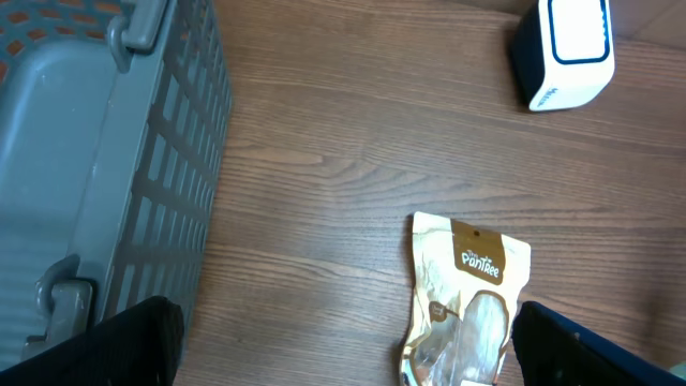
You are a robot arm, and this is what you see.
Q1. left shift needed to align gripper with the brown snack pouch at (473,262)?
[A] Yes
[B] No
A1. B

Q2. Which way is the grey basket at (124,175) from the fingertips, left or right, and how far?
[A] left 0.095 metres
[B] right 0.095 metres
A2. A

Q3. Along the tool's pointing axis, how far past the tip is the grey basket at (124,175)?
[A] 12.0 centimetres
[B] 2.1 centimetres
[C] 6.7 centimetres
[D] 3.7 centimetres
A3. C

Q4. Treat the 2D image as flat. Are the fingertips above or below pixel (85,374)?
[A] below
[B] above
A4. B

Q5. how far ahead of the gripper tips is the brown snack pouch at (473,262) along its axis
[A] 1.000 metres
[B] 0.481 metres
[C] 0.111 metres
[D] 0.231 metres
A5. D

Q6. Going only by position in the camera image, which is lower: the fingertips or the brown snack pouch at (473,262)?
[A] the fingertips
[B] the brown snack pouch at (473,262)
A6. A

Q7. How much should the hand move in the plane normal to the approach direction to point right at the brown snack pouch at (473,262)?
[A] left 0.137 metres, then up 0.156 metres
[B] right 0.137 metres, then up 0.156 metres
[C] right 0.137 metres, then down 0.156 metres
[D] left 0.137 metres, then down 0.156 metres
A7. C

